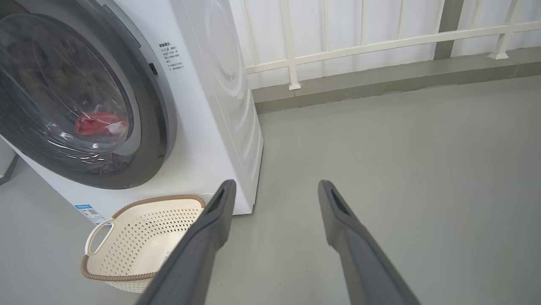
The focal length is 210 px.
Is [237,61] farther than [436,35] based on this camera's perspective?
No

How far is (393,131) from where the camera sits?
2.689 ft

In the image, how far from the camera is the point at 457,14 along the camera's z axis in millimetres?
976

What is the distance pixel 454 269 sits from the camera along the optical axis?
0.402 meters

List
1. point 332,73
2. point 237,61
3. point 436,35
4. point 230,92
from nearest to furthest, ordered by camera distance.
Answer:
point 230,92 → point 237,61 → point 436,35 → point 332,73

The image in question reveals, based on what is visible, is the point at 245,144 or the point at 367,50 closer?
the point at 245,144

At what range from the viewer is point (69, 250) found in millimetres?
683

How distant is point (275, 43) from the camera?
3.805 ft

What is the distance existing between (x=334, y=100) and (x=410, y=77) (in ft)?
1.244

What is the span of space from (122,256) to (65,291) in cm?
20.6

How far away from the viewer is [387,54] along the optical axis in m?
1.211

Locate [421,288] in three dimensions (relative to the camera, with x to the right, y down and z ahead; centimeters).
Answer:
(29.3, 26.5, 39.0)

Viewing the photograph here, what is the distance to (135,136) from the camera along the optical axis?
433 mm

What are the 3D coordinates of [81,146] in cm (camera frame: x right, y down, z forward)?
(-47.4, -1.2, 51.1)

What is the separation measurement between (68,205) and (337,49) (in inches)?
59.60

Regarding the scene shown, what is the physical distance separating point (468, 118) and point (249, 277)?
0.946 m

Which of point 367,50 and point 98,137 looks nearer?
point 98,137

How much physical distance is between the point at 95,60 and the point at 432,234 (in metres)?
0.815

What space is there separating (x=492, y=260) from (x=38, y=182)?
6.236 ft

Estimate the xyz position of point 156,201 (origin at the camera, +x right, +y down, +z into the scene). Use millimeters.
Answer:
(-321, 143, 586)

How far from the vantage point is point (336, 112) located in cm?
103.0

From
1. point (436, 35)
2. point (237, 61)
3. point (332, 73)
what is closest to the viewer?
point (237, 61)

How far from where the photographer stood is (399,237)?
48.0cm
